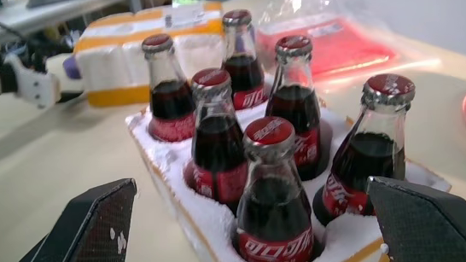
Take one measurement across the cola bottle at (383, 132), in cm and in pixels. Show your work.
True size ≈ 9.5 cm
Edge pixels: (348, 212), (407, 79)
Size in the image = √((407 - 348)² + (212 - 79)²) = 145 px
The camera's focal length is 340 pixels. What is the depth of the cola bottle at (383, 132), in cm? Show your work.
Distance from the camera = focal length × true size / size in the image = 340 × 9.5 / 145 = 22.3 cm
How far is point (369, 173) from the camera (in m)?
0.223
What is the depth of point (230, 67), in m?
0.352
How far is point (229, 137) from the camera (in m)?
0.254
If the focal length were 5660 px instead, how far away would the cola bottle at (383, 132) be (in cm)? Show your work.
Distance from the camera = focal length × true size / size in the image = 5660 × 9.5 / 145 = 370.8 cm
